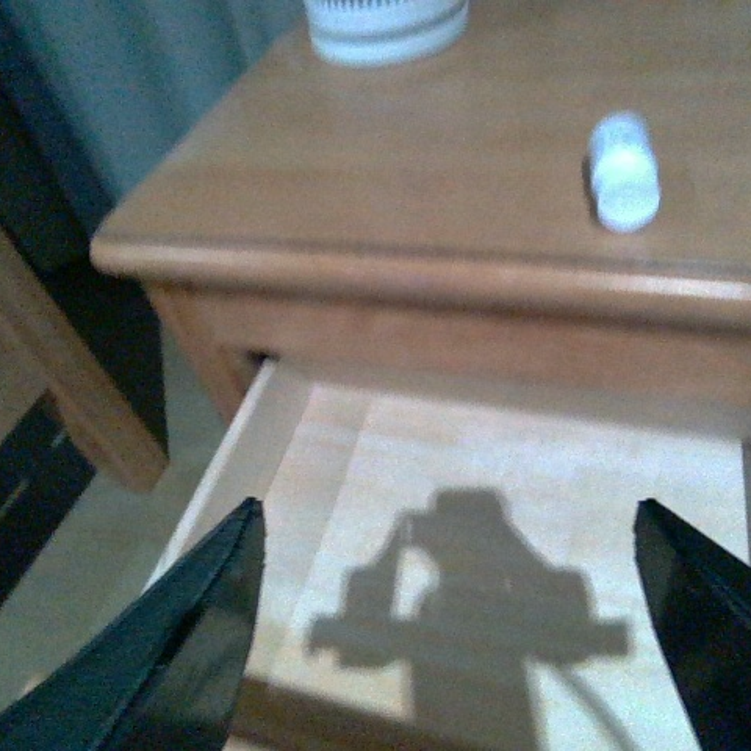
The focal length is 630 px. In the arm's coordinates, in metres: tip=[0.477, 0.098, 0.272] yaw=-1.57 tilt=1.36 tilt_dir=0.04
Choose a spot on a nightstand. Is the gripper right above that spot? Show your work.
Nightstand: at (412, 172)
Where the gripper would land: (483, 731)
Error right in the image ≈ -0.011 m
Error up in the image ≈ 0.286 m
Image right, in the arm's axes = (cos(yaw), sin(yaw)) = (cos(-1.57), sin(-1.57)) = (0.001, -1.000)
Image up, in the arm's axes = (-sin(yaw), cos(yaw)) = (1.000, 0.001)
Move = error right × image right + error up × image up = -0.011 × (0.001, -1.000) + 0.286 × (1.000, 0.001) = (0.286, 0.011) m
New position = tip + move = (0.477, 0.098) + (0.286, 0.011) = (0.763, 0.109) m
Length of the move = √(0.286² + 0.011²) = 0.286 m
Lined up (within 0.02 m)? 0.286 ≥ 0.02, so no
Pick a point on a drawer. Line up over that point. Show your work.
Drawer: at (247, 437)
Where the gripper would land: (483, 731)
Error right in the image ≈ -0.149 m
Error up in the image ≈ 0.236 m
Image right, in the arm's axes = (cos(yaw), sin(yaw)) = (cos(-1.57), sin(-1.57)) = (0.001, -1.000)
Image up, in the arm's axes = (-sin(yaw), cos(yaw)) = (1.000, 0.001)
Move = error right × image right + error up × image up = -0.149 × (0.001, -1.000) + 0.236 × (1.000, 0.001) = (0.236, 0.149) m
New position = tip + move = (0.477, 0.098) + (0.236, 0.149) = (0.713, 0.247) m
Length of the move = √(0.236² + 0.149²) = 0.279 m
Lined up before moving (within 0.02 m)? 0.279 ≥ 0.02, so no
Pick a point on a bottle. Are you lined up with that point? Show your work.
Bottle: at (625, 168)
Where the gripper would land: (483, 731)
Error right in the image ≈ 0.088 m
Error up in the image ≈ 0.215 m
Image right, in the arm's axes = (cos(yaw), sin(yaw)) = (cos(-1.57), sin(-1.57)) = (0.001, -1.000)
Image up, in the arm's axes = (-sin(yaw), cos(yaw)) = (1.000, 0.001)
Move = error right × image right + error up × image up = 0.088 × (0.001, -1.000) + 0.215 × (1.000, 0.001) = (0.215, -0.088) m
New position = tip + move = (0.477, 0.098) + (0.215, -0.088) = (0.692, 0.010) m
Length of the move = √(0.215² + (-0.088)²) = 0.232 m
Lined up (within 0.02 m)? 0.232 ≥ 0.02, so no
